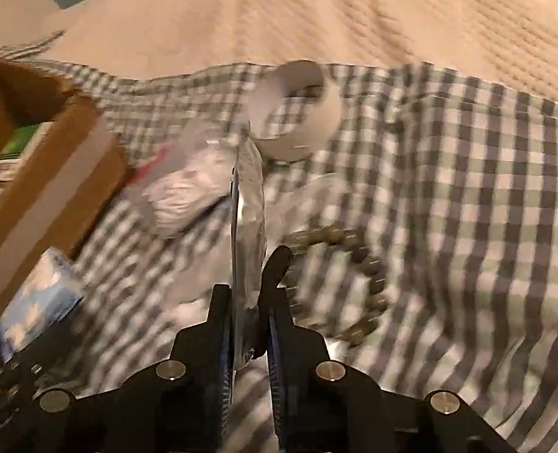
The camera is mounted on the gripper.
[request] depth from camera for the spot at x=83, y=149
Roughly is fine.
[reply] About 29 centimeters.
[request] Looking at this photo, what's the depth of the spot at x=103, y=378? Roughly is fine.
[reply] About 24 centimeters.
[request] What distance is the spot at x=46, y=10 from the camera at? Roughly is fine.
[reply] About 91 centimeters.
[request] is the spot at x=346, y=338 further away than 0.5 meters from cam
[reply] No.
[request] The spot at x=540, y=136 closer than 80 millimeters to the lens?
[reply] No.
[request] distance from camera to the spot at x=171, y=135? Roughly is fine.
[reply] About 38 centimeters.
